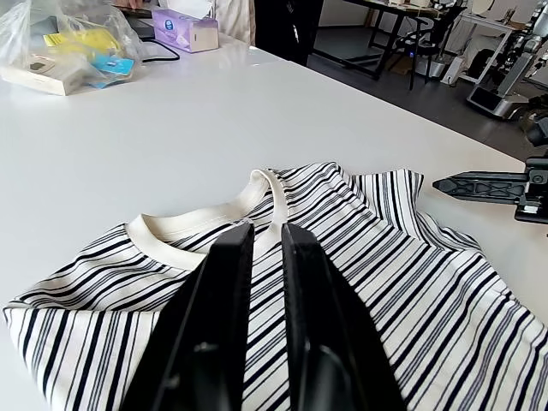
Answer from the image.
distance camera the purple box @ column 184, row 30 I'd say 601 mm.
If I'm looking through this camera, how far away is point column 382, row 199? Point column 382, row 199 sits about 303 mm away.
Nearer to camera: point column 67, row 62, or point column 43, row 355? It looks like point column 43, row 355 is nearer.
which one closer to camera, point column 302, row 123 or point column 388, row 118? Point column 302, row 123.
